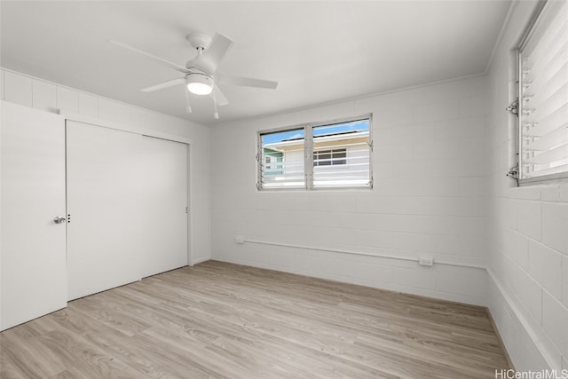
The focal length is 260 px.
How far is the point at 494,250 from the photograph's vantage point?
2.43 meters

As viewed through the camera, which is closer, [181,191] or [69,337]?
[69,337]

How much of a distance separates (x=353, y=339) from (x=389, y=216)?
1.63 m

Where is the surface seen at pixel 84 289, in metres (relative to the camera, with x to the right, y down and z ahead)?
(-2.43, 1.22, 3.14)

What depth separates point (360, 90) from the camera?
3.23 meters

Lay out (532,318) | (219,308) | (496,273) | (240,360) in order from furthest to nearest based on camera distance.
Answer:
(219,308) → (496,273) → (240,360) → (532,318)

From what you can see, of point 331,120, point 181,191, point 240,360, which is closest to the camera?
point 240,360

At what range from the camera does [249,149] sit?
4469 mm

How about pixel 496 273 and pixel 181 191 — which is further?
pixel 181 191

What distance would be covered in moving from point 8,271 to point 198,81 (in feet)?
8.34

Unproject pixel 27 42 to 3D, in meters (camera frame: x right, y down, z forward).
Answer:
(-2.15, -1.23, 2.16)

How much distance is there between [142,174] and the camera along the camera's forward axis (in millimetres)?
3826

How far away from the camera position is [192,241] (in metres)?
4.55

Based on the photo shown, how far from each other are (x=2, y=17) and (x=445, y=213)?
14.2ft

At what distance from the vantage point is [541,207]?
1335mm

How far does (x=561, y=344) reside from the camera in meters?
1.13

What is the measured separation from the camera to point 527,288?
5.03 ft

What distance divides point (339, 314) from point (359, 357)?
694mm

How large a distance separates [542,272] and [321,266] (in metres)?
2.67

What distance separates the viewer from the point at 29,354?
202 centimetres

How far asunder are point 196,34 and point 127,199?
2.60 metres

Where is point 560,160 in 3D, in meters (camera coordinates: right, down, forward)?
(1.30, -0.14, 1.21)
